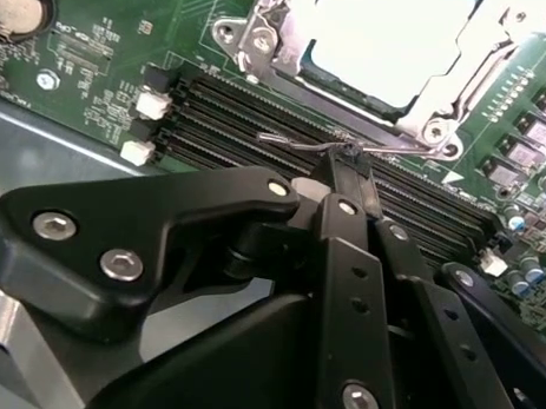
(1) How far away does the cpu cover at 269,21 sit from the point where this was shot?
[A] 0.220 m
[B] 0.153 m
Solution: [B]
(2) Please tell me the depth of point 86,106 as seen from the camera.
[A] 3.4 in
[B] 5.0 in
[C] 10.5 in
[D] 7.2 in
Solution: [D]
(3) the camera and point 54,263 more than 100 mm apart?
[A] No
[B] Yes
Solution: [A]
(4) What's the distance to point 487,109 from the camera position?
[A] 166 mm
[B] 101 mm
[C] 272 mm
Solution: [A]
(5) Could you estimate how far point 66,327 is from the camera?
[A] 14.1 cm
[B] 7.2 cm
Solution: [B]
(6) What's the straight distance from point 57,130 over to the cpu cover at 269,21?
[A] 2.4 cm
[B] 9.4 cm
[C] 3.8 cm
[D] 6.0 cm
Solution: [B]
